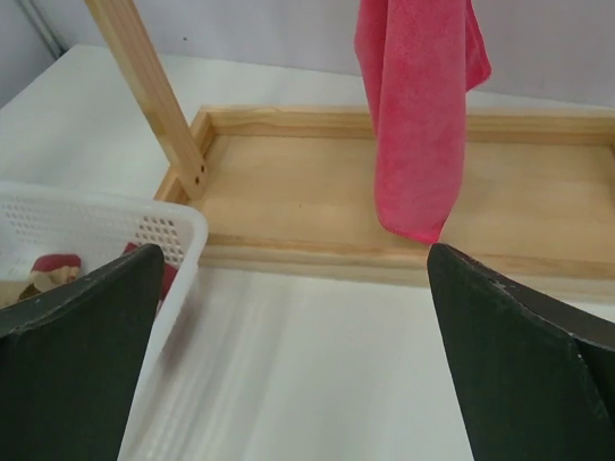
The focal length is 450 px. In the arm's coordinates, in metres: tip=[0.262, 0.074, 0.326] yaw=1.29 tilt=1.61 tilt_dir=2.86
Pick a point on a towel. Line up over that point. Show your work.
Towel: at (414, 64)
Where the gripper would land: (347, 458)
Error right in the picture ≈ 0.075 m
Error up in the picture ≈ 0.191 m
Picture right, in the arm's axes = (cos(yaw), sin(yaw)) = (cos(1.29), sin(1.29)) = (0.277, 0.961)
Picture up, in the arm's axes = (-sin(yaw), cos(yaw)) = (-0.961, 0.277)
Move = error right * picture right + error up * picture up = 0.075 * (0.277, 0.961) + 0.191 * (-0.961, 0.277) = (-0.163, 0.125) m
Target = tip + move = (0.262, 0.074) + (-0.163, 0.125) = (0.099, 0.199) m
Length of the move = sqrt((-0.163)^2 + 0.125^2) = 0.205 m
Lined up to begin with (within 0.02 m)? 0.205 >= 0.02, so no
